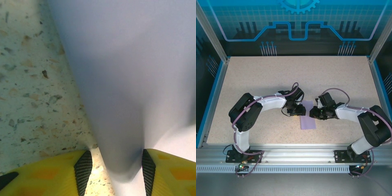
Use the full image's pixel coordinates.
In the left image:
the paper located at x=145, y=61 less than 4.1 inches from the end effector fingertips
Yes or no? yes
